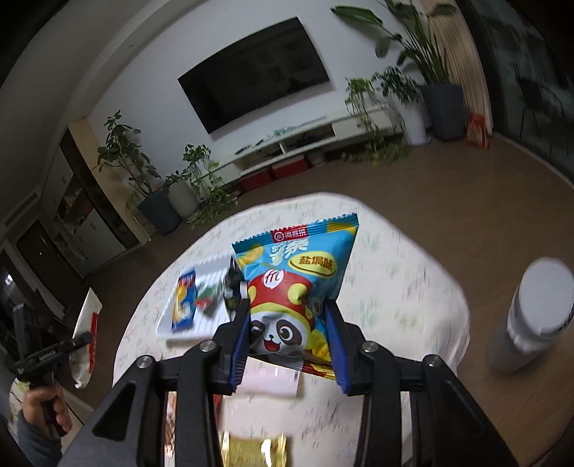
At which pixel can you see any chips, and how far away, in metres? column 298, row 284, 0.1 m
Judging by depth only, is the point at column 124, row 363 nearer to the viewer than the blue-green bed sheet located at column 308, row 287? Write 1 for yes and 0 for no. No blue-green bed sheet in this image
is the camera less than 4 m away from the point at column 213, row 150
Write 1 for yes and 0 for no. 1
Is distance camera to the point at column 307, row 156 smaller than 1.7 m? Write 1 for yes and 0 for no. 0
